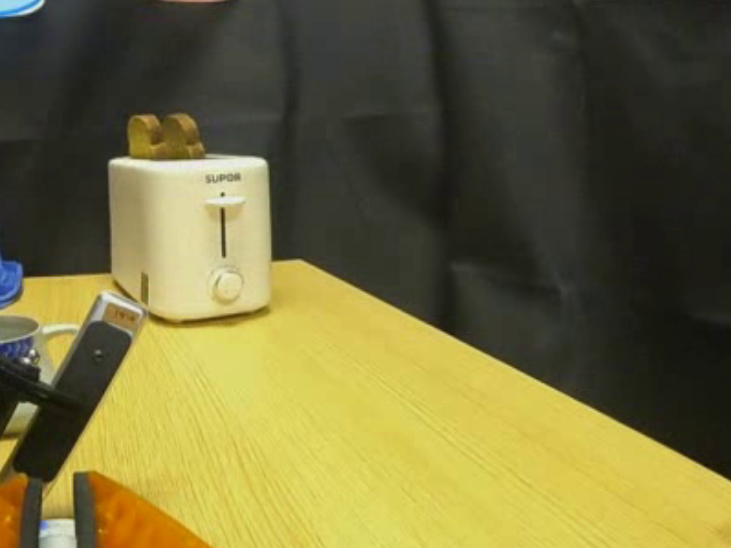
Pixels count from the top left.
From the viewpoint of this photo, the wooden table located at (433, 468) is 30 centimeters away.
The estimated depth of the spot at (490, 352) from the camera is 76 centimeters.
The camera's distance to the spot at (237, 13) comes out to 72 centimeters.
